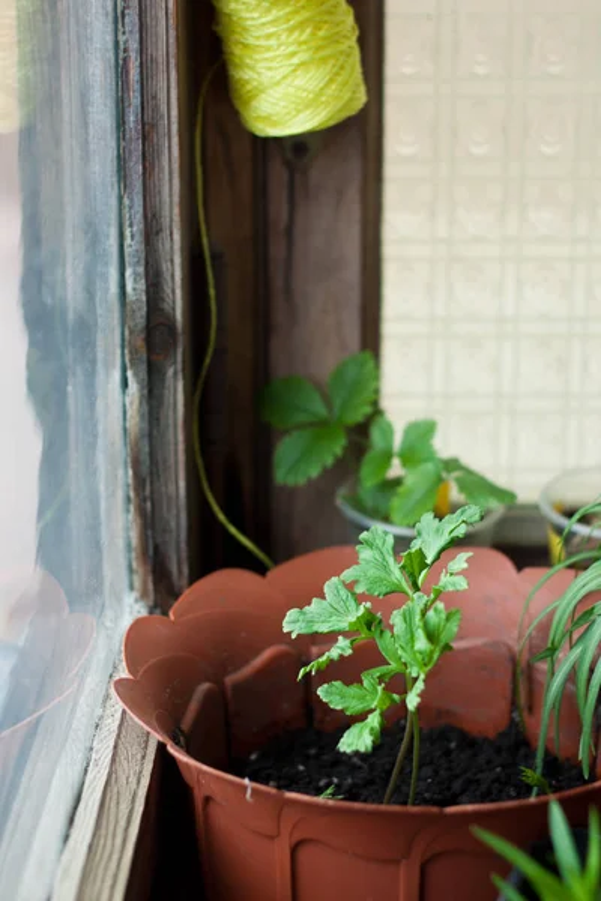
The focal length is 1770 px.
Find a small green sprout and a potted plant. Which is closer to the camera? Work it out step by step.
Small green sprout: at (395, 641), depth ~ 71.6 cm
Potted plant: at (370, 454), depth ~ 102.9 cm
Compare the depths: 71.6 < 102.9
Closer: small green sprout
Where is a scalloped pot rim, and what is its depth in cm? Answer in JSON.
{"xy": [280, 586], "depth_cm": 91.0}
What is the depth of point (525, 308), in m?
1.079
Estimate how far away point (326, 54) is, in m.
0.923
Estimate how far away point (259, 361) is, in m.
1.076
